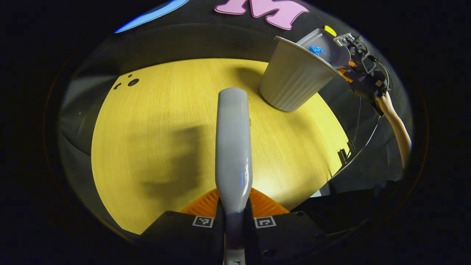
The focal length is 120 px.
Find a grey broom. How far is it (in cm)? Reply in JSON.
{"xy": [233, 147], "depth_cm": 11.3}
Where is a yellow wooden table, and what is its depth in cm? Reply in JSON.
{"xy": [154, 121], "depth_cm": 26.2}
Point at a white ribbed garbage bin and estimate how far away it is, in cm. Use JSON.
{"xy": [292, 79], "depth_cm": 25.7}
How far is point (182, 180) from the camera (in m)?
0.223
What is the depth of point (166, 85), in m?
0.321
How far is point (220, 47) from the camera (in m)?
0.388
